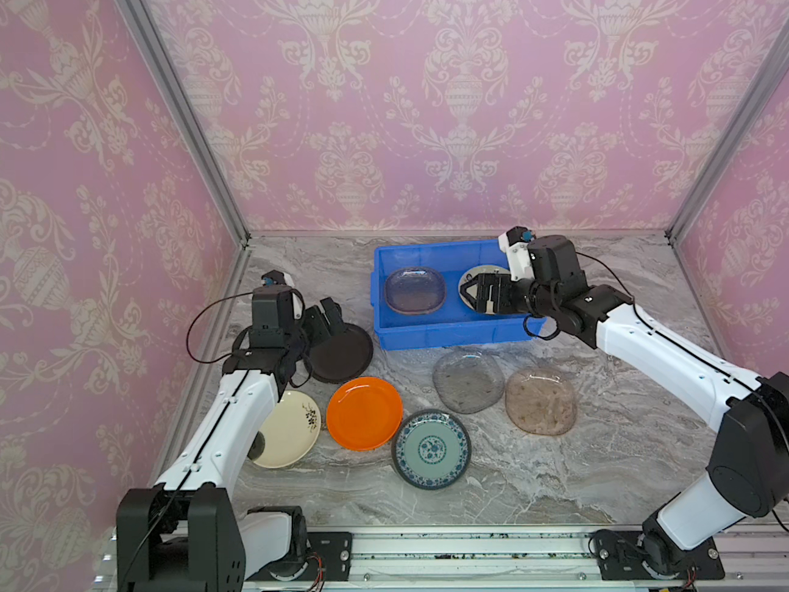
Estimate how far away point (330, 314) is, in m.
0.793
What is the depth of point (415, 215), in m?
1.226
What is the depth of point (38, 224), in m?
0.643
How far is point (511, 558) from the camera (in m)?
0.768
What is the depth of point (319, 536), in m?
0.772
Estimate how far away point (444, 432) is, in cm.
88.6
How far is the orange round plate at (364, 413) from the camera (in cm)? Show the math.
Opposite edges: (326, 413), (403, 413)
Physical size ~ 15.3 cm
Apparent size = 403 - 326 = 77 px
Focal length ~ 450 px
Depth = focal length * physical size / apparent size = 450 * 15.3 / 77 = 89.4 cm
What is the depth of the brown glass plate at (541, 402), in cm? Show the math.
Opposite edges: (541, 369), (541, 436)
Physical size ~ 13.7 cm
Apparent size = 436 - 369 = 67 px
Depth = focal length * physical size / apparent size = 450 * 13.7 / 67 = 92.0 cm
